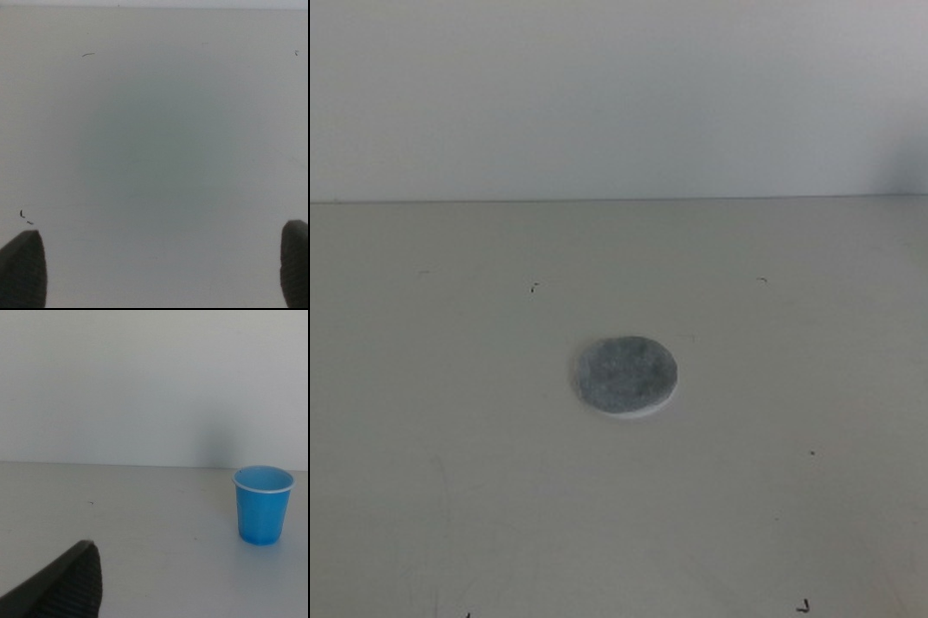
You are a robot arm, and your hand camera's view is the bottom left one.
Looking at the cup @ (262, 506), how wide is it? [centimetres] 5.7
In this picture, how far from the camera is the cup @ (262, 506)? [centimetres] 42.8
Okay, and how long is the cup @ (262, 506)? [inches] 3.8
